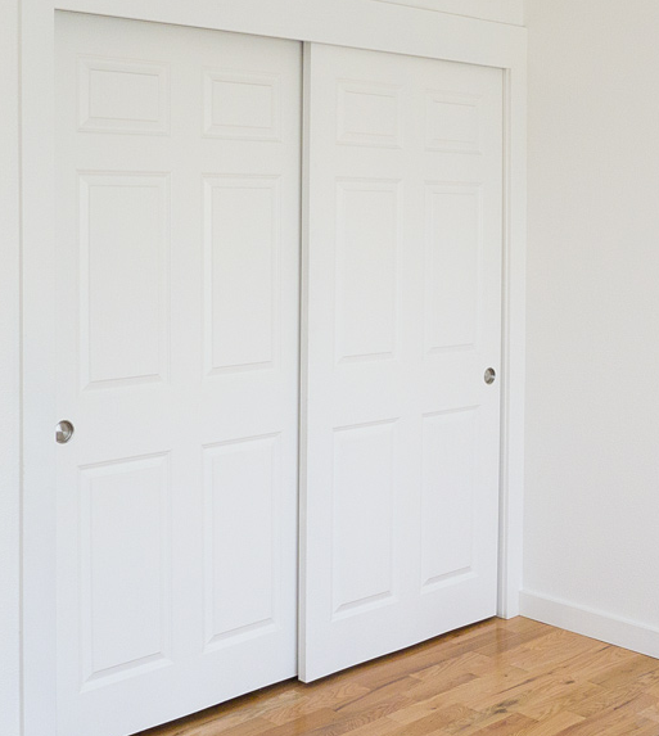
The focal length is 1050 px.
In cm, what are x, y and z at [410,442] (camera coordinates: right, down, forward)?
(26, 24, 343)

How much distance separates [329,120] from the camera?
10.2 feet

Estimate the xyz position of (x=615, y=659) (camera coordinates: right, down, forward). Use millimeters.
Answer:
(928, 944, 3368)

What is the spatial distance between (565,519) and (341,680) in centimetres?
99

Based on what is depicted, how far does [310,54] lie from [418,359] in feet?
3.33

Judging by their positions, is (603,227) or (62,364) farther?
(603,227)

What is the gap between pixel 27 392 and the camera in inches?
97.8

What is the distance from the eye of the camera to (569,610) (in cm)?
362

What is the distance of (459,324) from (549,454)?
578mm

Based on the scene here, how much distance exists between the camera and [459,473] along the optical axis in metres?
3.59

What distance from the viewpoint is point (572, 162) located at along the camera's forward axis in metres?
3.52

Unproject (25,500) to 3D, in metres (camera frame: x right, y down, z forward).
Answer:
(-0.72, 0.31, 2.49)

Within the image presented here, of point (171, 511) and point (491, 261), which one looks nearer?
point (171, 511)

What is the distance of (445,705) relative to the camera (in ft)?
10.00

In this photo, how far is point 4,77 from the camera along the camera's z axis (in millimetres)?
2401

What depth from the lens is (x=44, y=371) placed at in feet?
8.24

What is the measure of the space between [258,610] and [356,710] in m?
0.40

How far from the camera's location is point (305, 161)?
10.1 ft

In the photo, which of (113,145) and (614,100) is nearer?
(113,145)

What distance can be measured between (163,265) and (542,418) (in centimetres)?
155

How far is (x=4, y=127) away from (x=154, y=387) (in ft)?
2.52
